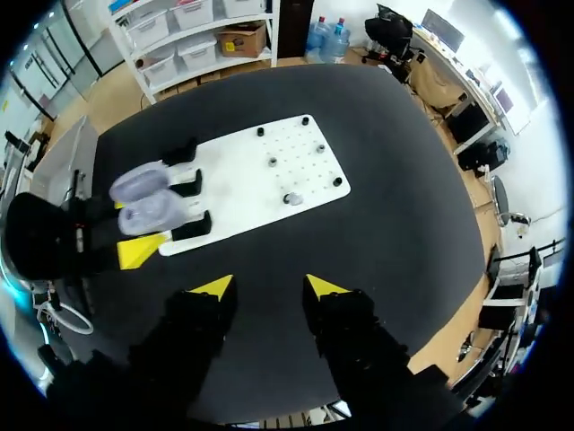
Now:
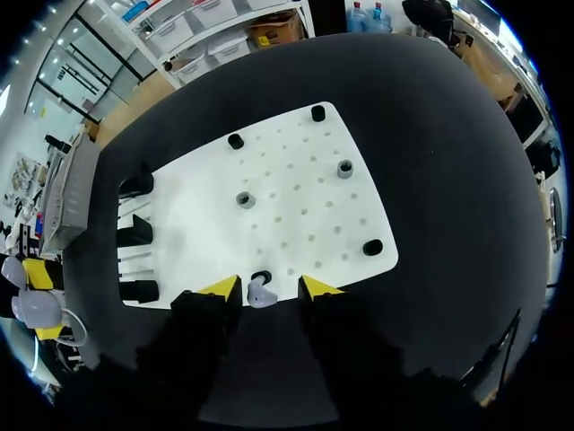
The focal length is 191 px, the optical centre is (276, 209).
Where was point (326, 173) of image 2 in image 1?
[311, 151]
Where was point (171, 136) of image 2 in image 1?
[198, 124]
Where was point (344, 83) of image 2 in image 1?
[316, 103]
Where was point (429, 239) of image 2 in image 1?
[365, 182]
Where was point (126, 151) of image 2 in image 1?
[142, 134]
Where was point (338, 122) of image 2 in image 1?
[315, 127]
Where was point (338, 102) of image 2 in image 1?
[316, 115]
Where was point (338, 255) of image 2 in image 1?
[321, 187]
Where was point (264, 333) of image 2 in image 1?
[290, 235]
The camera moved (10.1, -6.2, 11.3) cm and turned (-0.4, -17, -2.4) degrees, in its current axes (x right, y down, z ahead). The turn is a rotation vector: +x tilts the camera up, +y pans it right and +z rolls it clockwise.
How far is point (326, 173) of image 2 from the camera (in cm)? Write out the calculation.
Same point in image 1: (311, 151)
Lens distortion: small
With the camera's turn undone = (311, 151) rotated by (0.4, 17, 2.4) degrees = (378, 146)
Disparity in x = 378 − 326 = 52 px
Pixels from centre = 378 − 276 = 102 px
Depth = (focal length × move right − pixels from centre × move ahead) / disparity = (191 × 10.1 − 102 × 11.3) / 52 = (1929.1 − 1152.6) / 52 = 776.5 / 52 = 14.9 cm
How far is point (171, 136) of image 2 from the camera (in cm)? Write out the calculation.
Same point in image 1: (198, 124)
Lens distortion: too large to triangulate
Estimated depth ≈ 21.4 cm
